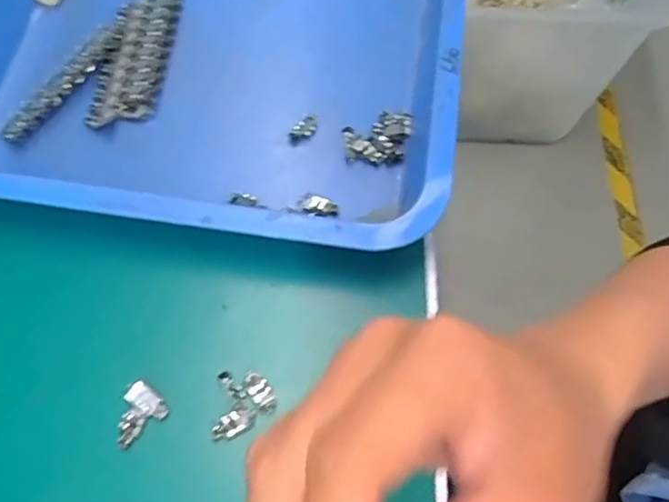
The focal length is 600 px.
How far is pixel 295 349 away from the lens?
0.396 meters

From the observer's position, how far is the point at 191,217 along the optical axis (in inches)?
13.70

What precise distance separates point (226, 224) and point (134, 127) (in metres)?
0.117

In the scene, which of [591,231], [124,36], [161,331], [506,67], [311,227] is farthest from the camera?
[591,231]

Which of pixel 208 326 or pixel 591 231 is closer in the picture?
pixel 208 326

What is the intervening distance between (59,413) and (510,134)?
116.8 cm

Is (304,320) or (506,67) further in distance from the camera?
(506,67)

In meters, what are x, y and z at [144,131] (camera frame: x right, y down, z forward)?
(-0.129, -0.081, 0.406)

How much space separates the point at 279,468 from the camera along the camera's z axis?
5.96 inches

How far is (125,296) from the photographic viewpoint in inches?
15.03

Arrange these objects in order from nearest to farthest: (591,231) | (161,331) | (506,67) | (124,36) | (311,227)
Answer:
(311,227) < (161,331) < (124,36) < (506,67) < (591,231)

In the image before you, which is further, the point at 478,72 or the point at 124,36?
the point at 478,72

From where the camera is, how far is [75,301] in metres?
0.373

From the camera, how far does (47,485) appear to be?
0.339 metres

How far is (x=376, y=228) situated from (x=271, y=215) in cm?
6.3

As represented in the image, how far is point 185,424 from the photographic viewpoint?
14.66 inches

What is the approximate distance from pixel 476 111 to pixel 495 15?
31.5cm

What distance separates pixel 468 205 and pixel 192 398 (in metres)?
1.098

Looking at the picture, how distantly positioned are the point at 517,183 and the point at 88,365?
1183 mm

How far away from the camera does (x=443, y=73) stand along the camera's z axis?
399 mm

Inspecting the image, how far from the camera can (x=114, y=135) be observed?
405 millimetres

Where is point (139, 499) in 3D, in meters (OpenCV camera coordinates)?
(-0.114, 0.146, 0.350)

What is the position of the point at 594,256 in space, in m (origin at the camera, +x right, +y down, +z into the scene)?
(0.604, 0.012, 1.398)
